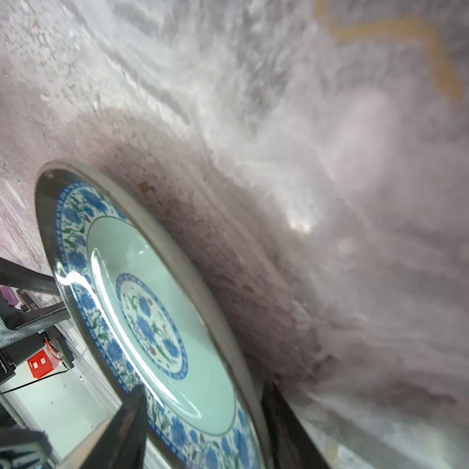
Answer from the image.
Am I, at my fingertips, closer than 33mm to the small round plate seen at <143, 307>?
No
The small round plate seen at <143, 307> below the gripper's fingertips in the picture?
No
